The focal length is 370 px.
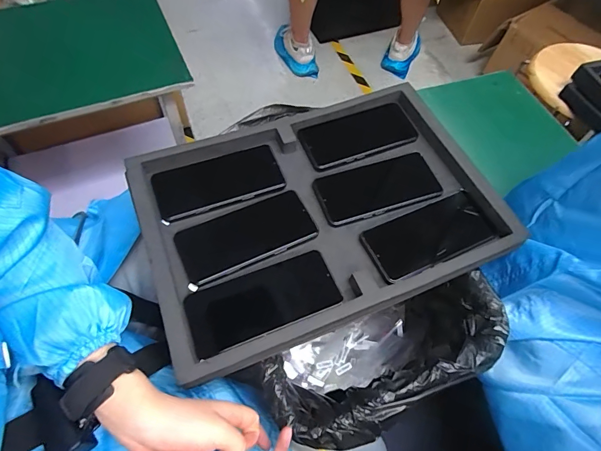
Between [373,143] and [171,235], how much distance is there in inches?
11.97

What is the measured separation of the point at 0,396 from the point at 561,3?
207.2 cm

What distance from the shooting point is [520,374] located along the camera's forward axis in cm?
47.0

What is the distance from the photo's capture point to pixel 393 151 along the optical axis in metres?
0.529

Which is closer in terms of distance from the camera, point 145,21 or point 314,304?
point 314,304

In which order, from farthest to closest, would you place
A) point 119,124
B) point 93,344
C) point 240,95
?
point 240,95 → point 119,124 → point 93,344

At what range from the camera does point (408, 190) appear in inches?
19.69

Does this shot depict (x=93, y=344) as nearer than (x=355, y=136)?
Yes

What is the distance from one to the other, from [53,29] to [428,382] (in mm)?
1215

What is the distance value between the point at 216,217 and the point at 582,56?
1120 mm

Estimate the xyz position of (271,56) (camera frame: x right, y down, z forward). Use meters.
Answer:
(-0.128, -0.739, 1.623)

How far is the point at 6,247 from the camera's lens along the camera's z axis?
302 mm

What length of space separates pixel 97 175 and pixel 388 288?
1003 mm

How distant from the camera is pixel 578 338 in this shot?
0.443 m

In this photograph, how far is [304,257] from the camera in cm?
43.7

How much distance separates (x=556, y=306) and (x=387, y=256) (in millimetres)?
225

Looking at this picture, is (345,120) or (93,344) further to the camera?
(345,120)

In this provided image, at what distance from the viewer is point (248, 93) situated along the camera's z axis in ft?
4.879

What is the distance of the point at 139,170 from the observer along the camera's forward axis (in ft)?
1.545

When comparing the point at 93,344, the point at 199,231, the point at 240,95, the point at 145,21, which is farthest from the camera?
the point at 240,95

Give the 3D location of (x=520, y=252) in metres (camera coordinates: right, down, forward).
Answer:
(0.285, 0.035, 0.479)

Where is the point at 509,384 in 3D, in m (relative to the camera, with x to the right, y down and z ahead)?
(0.269, 0.205, 0.477)

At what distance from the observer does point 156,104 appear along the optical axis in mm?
1236
